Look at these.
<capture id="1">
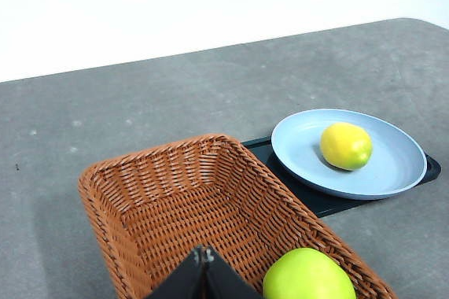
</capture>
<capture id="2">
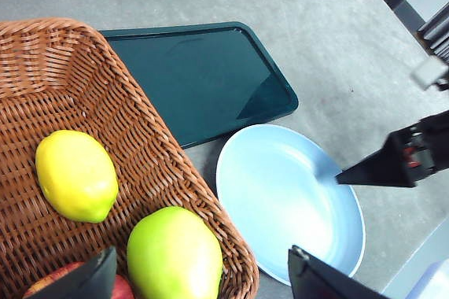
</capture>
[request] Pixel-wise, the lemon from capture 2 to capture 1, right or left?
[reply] Right
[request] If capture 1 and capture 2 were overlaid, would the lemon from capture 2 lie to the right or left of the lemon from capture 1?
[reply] Left
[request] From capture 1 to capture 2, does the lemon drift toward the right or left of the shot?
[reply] Left
